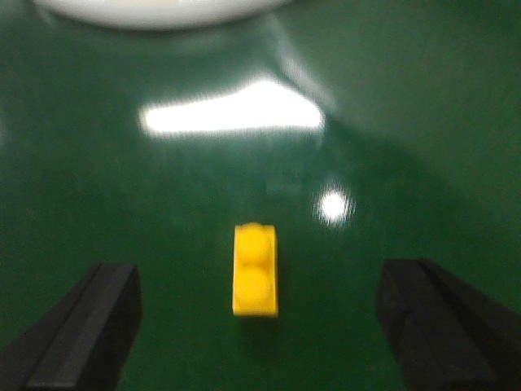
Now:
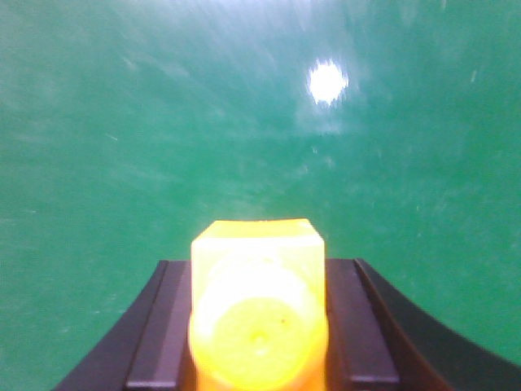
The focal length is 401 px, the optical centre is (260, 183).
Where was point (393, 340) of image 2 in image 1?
on the gripper
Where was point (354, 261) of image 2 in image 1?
on the gripper
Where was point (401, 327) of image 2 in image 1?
on the gripper
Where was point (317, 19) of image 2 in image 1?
[281, 147]
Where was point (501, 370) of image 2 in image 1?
on the gripper
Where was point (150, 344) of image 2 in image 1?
on the gripper
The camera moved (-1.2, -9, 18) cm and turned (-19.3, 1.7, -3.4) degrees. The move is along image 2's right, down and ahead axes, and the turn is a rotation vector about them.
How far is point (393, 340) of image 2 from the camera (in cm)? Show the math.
In image 1: it moves with the camera, so can't triangulate
Depth by eye: about 8.3 cm
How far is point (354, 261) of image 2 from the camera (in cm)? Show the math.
In image 1: it moves with the camera, so can't triangulate
Depth by eye: about 11.1 cm
